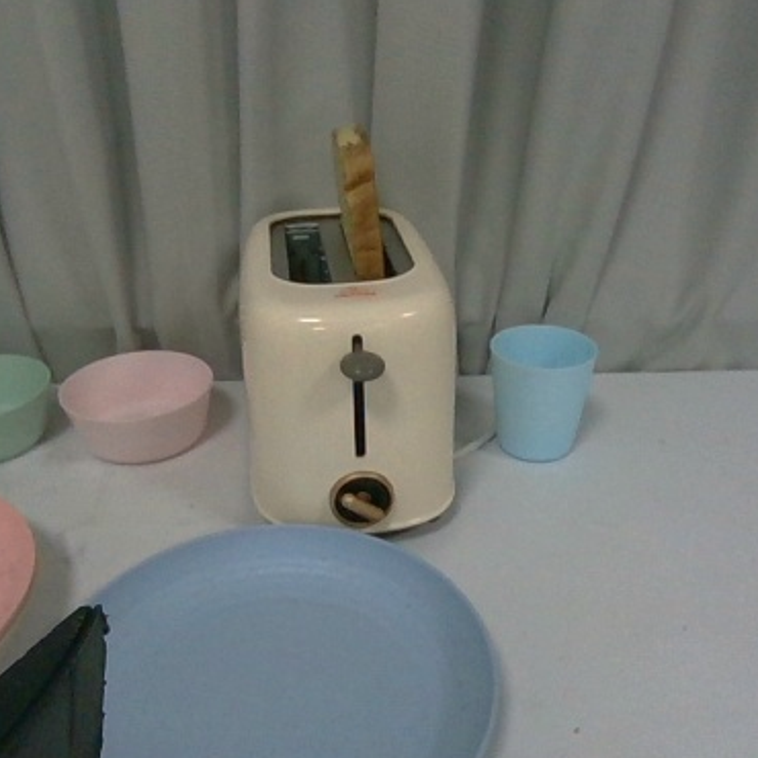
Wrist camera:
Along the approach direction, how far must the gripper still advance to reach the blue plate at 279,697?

Around 21.4 centimeters forward.

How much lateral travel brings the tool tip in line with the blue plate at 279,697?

That's 3.9 centimeters to the left.

